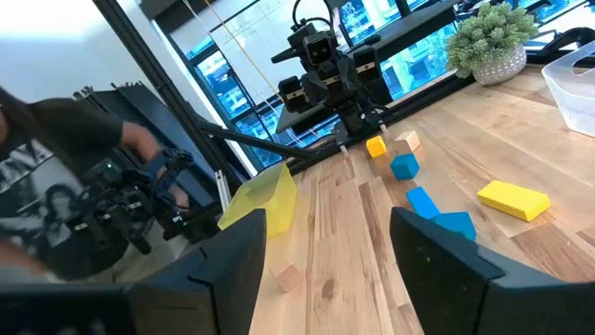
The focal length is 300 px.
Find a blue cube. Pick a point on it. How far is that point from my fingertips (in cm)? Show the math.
Where the fingertips would meet: at (332, 220), depth ≈ 10.9 cm
Blue cube: at (403, 166), depth ≈ 47.0 cm
Forward = object depth - fingertip depth = 47.0 - 10.9 = 36.1 cm
Right of the fingertips ≈ 14.6 cm
Down from the fingertips ≈ -2.3 cm
Straight-line distance = √(forward² + right² + down²) = √(36.1² + 14.6² + (-2.3)²) = 39.0 cm
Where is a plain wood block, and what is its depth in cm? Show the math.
Position in the image: (407, 142)
Opposite edges: (395, 142), (419, 142)
Size in pixels = 419 - 395 = 24 px
Physical size ≈ 4.6 cm
Depth = focal length · physical size / size in pixels = 300 · 4.6 / 24 = 57.5 cm
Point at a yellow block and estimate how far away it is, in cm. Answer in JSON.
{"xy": [523, 203], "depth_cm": 29.8}
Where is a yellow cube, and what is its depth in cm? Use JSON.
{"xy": [375, 143], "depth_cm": 61.1}
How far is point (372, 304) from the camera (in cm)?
30.8
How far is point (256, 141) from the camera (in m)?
0.767
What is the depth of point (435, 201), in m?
0.395
